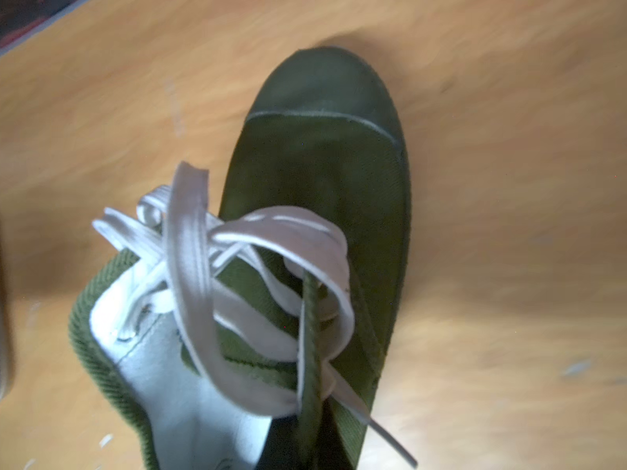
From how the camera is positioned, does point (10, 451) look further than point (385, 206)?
Yes

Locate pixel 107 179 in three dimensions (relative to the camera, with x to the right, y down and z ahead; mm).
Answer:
(-185, -46, 220)

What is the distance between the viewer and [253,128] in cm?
15.4

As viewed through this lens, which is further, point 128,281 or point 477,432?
point 477,432

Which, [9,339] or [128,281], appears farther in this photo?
[9,339]

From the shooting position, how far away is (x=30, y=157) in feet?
0.838

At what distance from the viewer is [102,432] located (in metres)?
0.197

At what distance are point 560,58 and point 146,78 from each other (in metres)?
0.281

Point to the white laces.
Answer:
(191, 264)

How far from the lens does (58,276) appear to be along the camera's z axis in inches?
8.93

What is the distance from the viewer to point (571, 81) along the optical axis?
0.450ft

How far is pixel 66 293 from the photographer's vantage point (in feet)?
0.728

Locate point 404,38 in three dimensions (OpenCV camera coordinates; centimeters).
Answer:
(5.3, -10.8, 16.0)

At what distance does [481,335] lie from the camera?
0.137 metres

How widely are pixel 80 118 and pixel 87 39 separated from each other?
78 millimetres

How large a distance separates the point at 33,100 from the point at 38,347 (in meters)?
0.244

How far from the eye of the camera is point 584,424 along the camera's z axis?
124 mm

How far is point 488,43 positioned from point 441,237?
0.328 feet
